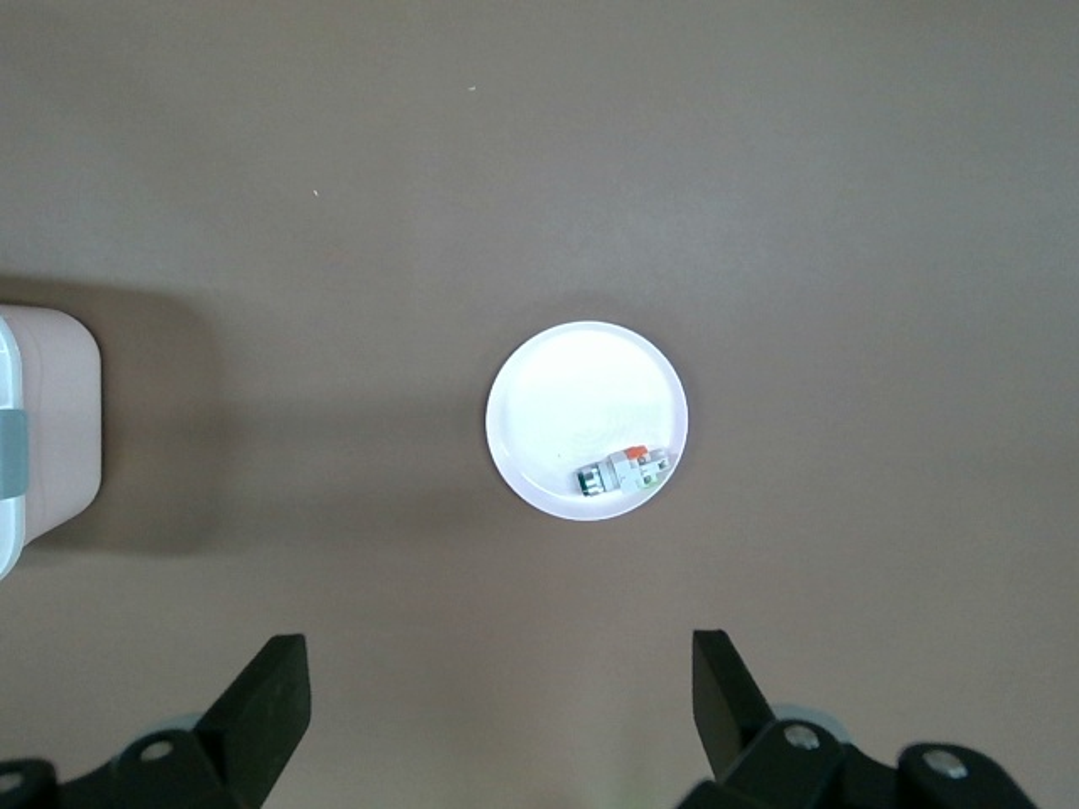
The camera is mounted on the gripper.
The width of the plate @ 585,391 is 18.6cm.
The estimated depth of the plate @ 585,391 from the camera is 60.7cm.
